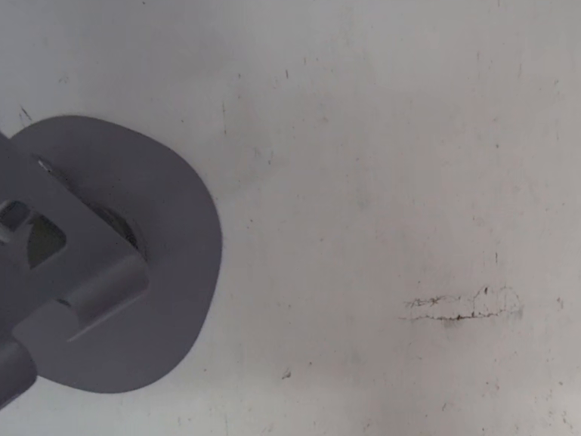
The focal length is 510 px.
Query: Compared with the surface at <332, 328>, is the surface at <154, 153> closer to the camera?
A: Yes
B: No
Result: B
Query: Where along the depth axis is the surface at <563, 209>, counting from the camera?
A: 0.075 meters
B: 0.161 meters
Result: B
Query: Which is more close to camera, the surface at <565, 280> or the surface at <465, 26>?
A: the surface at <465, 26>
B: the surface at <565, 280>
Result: B
